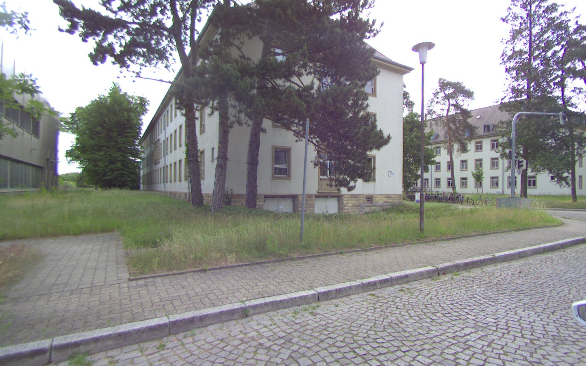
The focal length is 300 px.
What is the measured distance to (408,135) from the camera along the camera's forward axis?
39.3 metres

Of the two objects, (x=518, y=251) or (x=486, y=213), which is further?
(x=486, y=213)

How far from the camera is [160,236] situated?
6942 mm

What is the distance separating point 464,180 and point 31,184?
68.6 m

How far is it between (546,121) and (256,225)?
33.9m

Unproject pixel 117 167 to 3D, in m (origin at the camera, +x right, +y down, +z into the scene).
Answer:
(-26.43, -2.48, 44.71)

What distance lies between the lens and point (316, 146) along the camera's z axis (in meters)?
18.2

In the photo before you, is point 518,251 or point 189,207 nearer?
point 518,251

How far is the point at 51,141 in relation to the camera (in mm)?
34574

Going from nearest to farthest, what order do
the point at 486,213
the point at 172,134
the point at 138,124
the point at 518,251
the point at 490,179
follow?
the point at 518,251, the point at 486,213, the point at 172,134, the point at 138,124, the point at 490,179

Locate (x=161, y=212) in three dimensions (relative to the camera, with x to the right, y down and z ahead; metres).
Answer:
(-5.59, 1.09, 12.53)

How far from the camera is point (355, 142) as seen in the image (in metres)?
13.8

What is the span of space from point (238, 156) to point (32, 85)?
13752mm

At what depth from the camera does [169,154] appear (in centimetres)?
3633

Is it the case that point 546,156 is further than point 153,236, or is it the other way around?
point 546,156

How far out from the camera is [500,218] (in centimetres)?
1162

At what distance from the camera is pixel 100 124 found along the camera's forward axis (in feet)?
146

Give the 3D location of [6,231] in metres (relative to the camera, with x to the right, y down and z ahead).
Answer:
(-7.95, 1.21, 8.27)

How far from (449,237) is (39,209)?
14.4 m

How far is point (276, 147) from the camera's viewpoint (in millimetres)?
21124

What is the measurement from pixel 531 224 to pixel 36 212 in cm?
1817

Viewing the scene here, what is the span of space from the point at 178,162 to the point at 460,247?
2926cm

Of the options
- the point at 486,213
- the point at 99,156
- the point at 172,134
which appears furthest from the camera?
the point at 99,156
